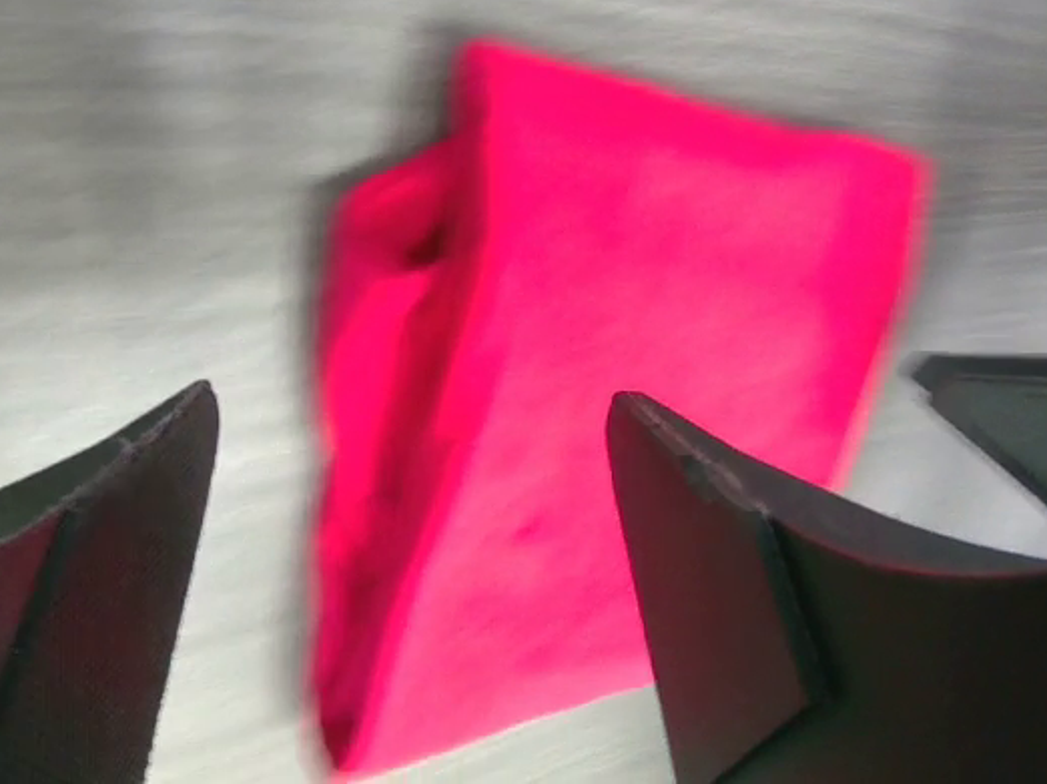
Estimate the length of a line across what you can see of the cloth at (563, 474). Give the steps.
Real size ≈ 20.3 cm
Edge pixels: (499, 729), (662, 90)
Size in pixels = sqrt((662 - 499)^2 + (729 - 90)^2) = 659 px
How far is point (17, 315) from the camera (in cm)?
17.0
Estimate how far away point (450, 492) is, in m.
0.204
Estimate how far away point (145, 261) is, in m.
0.179
